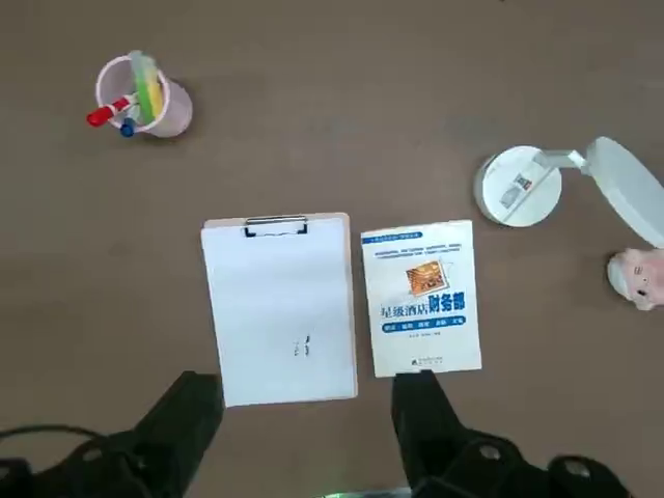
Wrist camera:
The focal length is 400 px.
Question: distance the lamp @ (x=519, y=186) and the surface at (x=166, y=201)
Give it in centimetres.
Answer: about 52.7 cm

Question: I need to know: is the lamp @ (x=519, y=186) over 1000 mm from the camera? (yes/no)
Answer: no

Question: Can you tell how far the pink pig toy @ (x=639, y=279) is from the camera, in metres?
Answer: about 0.576 m

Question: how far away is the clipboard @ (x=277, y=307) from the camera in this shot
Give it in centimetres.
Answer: about 63.7 cm

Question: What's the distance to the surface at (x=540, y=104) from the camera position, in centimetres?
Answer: about 59.6 cm

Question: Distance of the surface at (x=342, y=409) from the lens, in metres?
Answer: about 0.675 m

